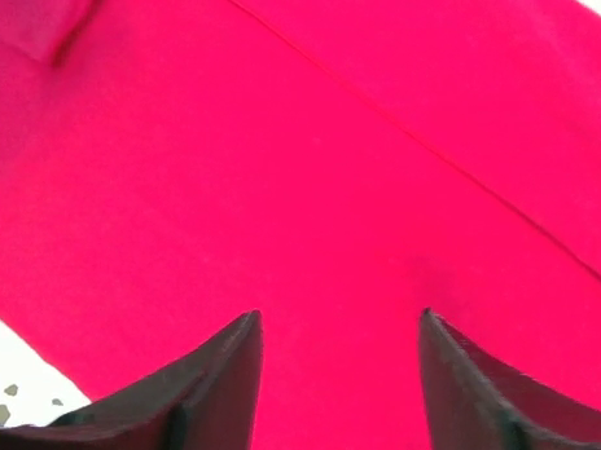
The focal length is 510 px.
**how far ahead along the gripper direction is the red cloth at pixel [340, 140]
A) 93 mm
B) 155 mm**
B

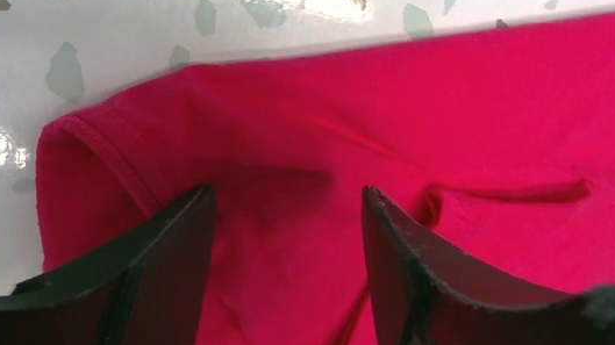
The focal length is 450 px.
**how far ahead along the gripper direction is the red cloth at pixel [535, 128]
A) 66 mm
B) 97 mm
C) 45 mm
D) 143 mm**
A

